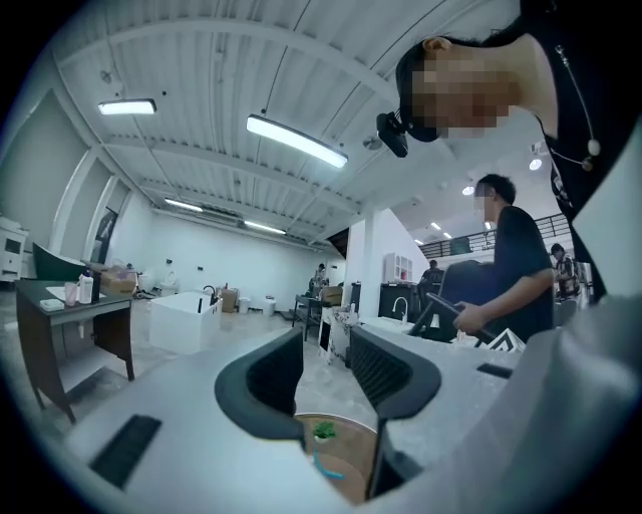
* **depth reading for pixel (292,162) (metres):** 2.02
* **lens-to-pixel (251,249) distance (metres):** 4.45
* **depth to pixel (368,179) (metres):** 2.16
* **pixel (335,215)-pixel (265,314) closer to camera:** pixel (335,215)
* **camera range to pixel (354,199) (metres):** 2.77
* **depth of pixel (353,384) (metres):** 1.36
* **pixel (368,179) → pixel (292,162) length (metres):** 1.19
